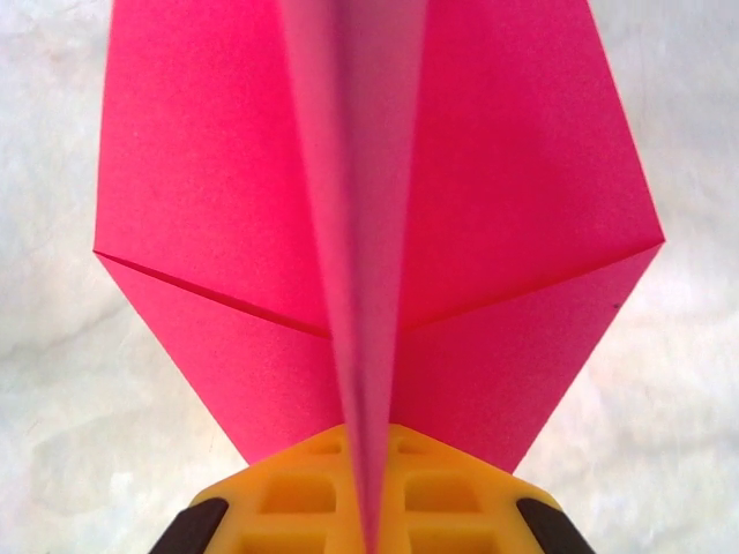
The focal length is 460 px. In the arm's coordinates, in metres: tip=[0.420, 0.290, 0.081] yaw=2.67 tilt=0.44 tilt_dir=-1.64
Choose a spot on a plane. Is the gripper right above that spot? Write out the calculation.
Plane: at (208, 173)
Going straight down, the gripper lands at: (386, 413)
Offset right in the image ≈ -0.050 m
Offset up in the image ≈ 0.062 m
Image right, in the arm's axes = (cos(yaw), sin(yaw)) = (cos(2.67), sin(2.67)) = (-0.891, 0.454)
Image up, in the arm's axes = (-sin(yaw), cos(yaw)) = (-0.454, -0.891)
Move = offset right × image right + offset up × image up = -0.050 × (-0.891, 0.454) + 0.062 × (-0.454, -0.891) = (0.016, -0.078) m
Target = tip + move = (0.420, 0.290) + (0.016, -0.078) = (0.436, 0.212) m
Distance to move = √(0.016² + (-0.078)²) = 0.080 m
Lined up (within 0.02 m)? 0.080 ≥ 0.02, so no
